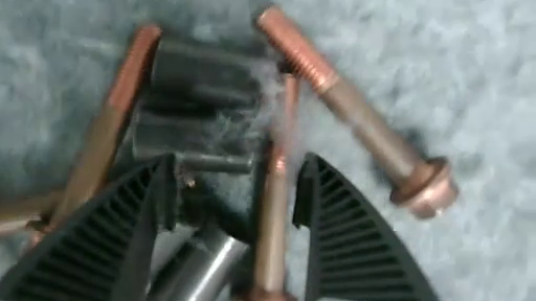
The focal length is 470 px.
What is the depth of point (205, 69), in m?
0.131
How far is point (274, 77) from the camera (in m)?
0.132
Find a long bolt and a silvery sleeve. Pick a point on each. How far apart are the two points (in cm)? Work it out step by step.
Long bolt: pixel (105, 128), depth ≈ 13.8 cm
Silvery sleeve: pixel (193, 280), depth ≈ 12.9 cm
Gap in the image plane ≈ 4.8 cm
Depth gap = 13.8 - 12.9 = 0.9 cm
Total distance = √(gap in the image plane² + depth gap²) = √(4.8² + 0.9²) = 4.9 cm
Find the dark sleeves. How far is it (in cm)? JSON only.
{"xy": [199, 75], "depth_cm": 13.0}
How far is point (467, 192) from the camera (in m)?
0.139
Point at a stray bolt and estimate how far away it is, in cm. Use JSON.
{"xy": [353, 113], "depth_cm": 13.4}
